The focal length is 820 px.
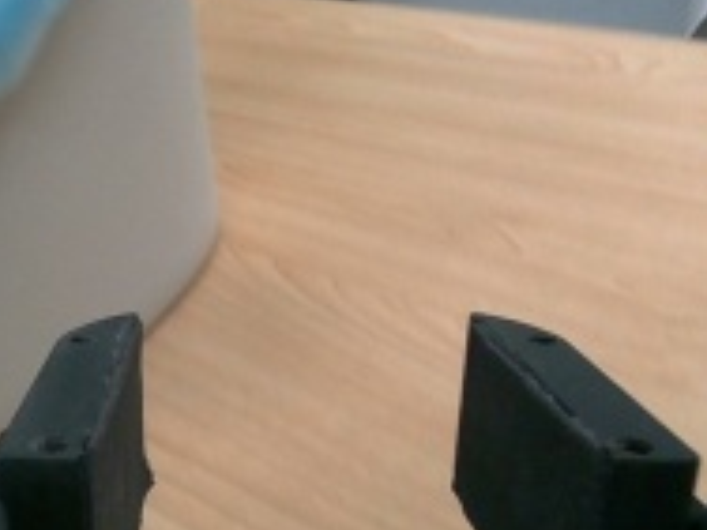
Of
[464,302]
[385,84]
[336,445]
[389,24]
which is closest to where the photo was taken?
[336,445]

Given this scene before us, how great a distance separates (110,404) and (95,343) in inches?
0.62

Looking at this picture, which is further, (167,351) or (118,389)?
(167,351)

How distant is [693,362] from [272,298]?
0.489ft

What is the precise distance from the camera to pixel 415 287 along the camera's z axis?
0.32 m

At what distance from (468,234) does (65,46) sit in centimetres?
18.5

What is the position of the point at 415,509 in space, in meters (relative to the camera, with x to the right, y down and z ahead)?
(0.018, 0.072, 0.241)

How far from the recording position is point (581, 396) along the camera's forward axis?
84 millimetres

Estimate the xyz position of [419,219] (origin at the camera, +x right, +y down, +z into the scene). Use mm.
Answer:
(27, -19, 360)

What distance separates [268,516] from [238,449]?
0.03 m

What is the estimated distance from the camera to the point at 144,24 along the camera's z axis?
259 mm

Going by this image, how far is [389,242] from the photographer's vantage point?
34.9cm

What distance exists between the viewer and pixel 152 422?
272 mm

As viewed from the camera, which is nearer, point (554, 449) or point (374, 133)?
point (554, 449)

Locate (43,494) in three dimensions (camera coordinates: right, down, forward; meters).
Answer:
(-0.027, 0.020, 0.067)

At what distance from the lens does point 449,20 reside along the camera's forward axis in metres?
0.53

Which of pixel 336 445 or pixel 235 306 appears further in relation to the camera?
pixel 235 306

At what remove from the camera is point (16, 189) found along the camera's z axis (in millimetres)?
228

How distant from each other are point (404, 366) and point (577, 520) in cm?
21.2

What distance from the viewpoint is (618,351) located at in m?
0.29

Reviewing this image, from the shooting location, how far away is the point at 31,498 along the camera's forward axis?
0.07 m

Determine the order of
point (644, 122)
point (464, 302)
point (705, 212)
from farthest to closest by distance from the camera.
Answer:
1. point (644, 122)
2. point (705, 212)
3. point (464, 302)

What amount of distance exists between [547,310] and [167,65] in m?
0.16
